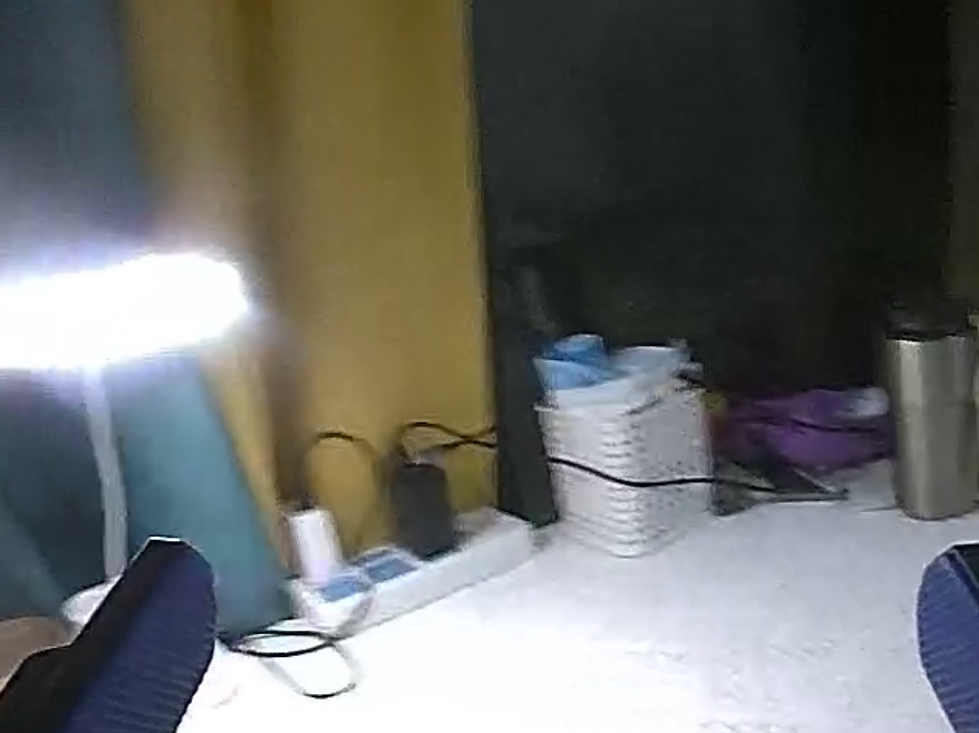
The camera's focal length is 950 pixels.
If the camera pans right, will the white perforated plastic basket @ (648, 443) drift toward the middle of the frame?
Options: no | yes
yes
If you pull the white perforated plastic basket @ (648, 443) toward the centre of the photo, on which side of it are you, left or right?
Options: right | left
left
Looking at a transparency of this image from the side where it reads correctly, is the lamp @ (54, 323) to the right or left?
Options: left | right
left
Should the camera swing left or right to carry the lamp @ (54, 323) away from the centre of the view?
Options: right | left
right
